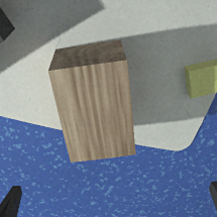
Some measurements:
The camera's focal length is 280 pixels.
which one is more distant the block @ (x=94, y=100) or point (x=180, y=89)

Point (x=180, y=89).

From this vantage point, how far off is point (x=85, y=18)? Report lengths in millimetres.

192 mm.

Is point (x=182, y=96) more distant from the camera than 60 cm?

No.

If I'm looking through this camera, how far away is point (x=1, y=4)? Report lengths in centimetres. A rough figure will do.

18 cm.

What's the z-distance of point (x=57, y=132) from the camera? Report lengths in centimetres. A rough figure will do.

24 cm.

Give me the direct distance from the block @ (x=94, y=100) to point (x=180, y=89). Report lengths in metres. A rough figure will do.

0.08 m.

